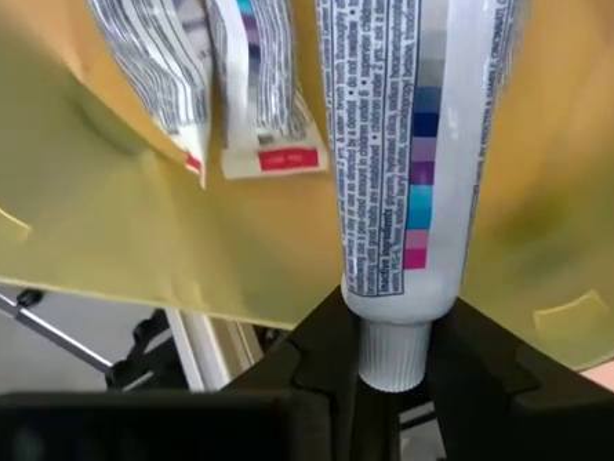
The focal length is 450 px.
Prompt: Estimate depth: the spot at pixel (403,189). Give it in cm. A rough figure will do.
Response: 7 cm.

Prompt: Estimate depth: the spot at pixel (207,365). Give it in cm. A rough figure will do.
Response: 12 cm.

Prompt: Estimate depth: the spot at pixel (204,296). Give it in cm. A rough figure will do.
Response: 12 cm.

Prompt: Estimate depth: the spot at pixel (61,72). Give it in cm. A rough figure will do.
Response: 16 cm.

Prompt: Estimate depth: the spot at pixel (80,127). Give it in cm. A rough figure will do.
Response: 16 cm.

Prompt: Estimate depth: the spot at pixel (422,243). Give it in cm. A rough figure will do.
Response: 7 cm.

